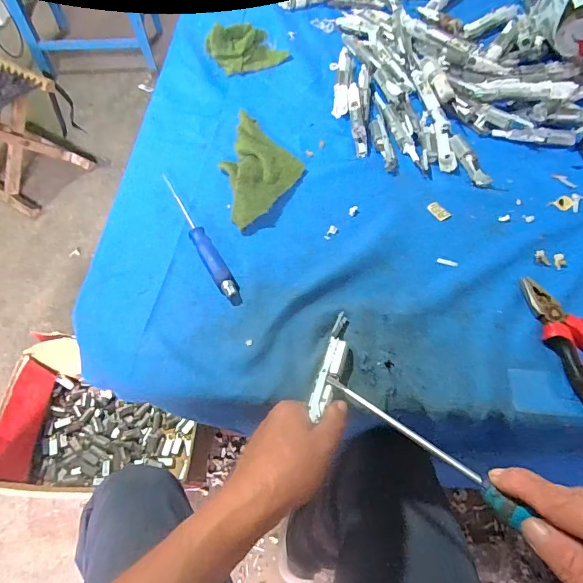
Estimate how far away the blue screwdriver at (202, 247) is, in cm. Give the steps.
Edges: (162, 175), (239, 304)
Real span parallel to the image plane: about 16.7 cm
Span in the image = sqrt((239 - 162)^2 + (304 - 175)^2) = 150 px
Focal length: about 410 px
Distance from the camera = focal length * real span / span in the image = 410 * 16.7 / 150 = 45.6 cm
